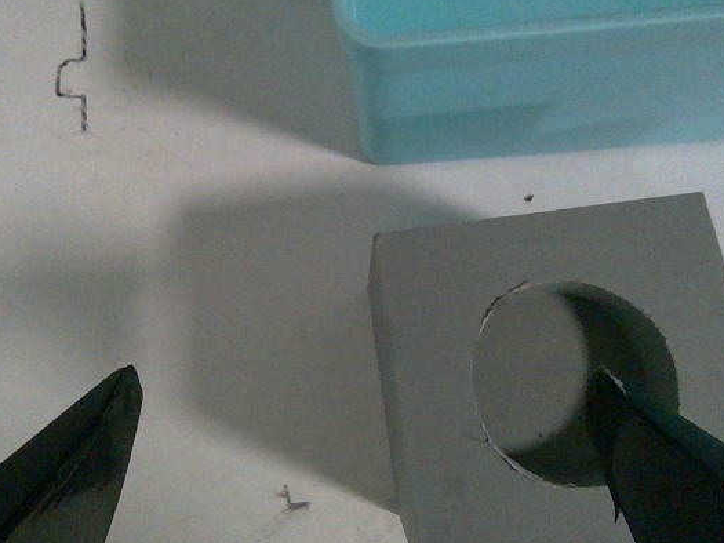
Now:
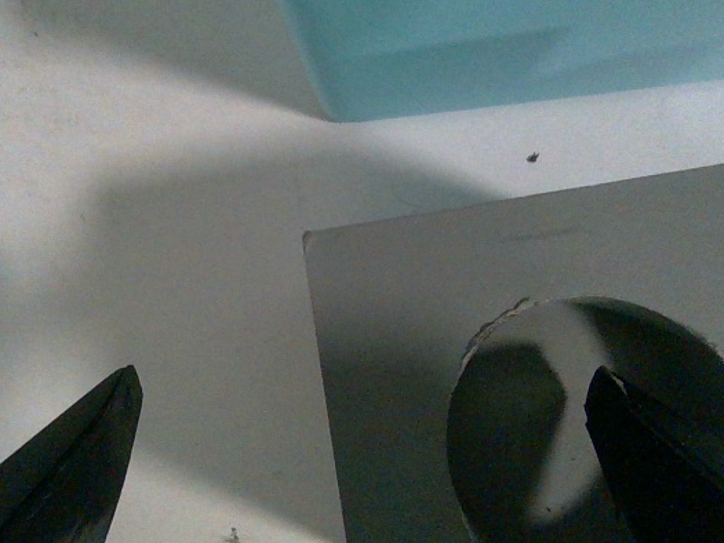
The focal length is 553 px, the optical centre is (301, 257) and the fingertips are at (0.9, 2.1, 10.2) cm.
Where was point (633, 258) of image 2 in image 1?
[600, 256]
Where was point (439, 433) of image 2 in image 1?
[466, 369]
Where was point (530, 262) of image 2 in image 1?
[528, 257]
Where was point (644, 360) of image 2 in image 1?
[603, 327]
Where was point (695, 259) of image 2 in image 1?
[641, 258]
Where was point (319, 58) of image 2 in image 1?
[375, 118]
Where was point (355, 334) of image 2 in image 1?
[407, 301]
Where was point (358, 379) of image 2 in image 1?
[410, 332]
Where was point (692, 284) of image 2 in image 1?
[638, 274]
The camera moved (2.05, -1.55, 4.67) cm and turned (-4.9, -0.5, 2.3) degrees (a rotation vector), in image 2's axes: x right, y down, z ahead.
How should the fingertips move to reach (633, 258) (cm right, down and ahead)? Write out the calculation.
Same point in image 1: (600, 256)
Lens distortion: small
With the camera's turn undone = (600, 256) rotated by (4.9, 0.5, -2.3) degrees = (606, 196)
Parallax in y = 196 - 258 = -62 px
Pixels from centre = 196 - 257 = -61 px
Depth = (focal length × move down - pixels from centre × move ahead) / parallax = (553 × (-1.55) - (-61) × 4.67) / (-62) = (-857.15 - (-284.87)) / (-62) = -572.28 / (-62) = 9.2 cm
Right of the camera = (x - centre x) × depth / focal length = (633 - 301) × 9.2 / 553 = 5.5 cm
Down from the camera = (y - centre y) × depth / focal length = (258 - 257) × 9.2 / 553 = 0.0 cm
Offset = (right, down, depth) - fingertips = (5.5, 0.0, 9.2) - (0.9, 2.1, 10.2) = (4.6, -2.1, -1.0) cm
Between the fingers? no
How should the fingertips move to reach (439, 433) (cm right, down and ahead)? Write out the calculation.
Same point in image 1: (466, 369)
Lens distortion: small
With the camera's turn undone = (466, 369) rotated by (4.9, 0.5, -2.3) degrees = (472, 314)
Parallax in y = 314 - 433 = -119 px
Pixels from centre = 314 - 257 = 57 px
Depth = (focal length × move down - pixels from centre × move ahead) / parallax = (553 × (-1.55) - 57 × 4.67) / (-119) = (-857.15 - 266.19) / (-119) = -1123.34 / (-119) = 9.4 cm
Right of the camera = (x - centre x) × depth / focal length = (439 - 301) × 9.4 / 553 = 2.3 cm
Down from the camera = (y - centre y) × depth / focal length = (433 - 257) × 9.4 / 553 = 3.0 cm
Offset = (right, down, depth) - fingertips = (2.3, 3.0, 9.4) - (0.9, 2.1, 10.2) = (1.4, 0.9, -0.8) cm
Between the fingers? yes
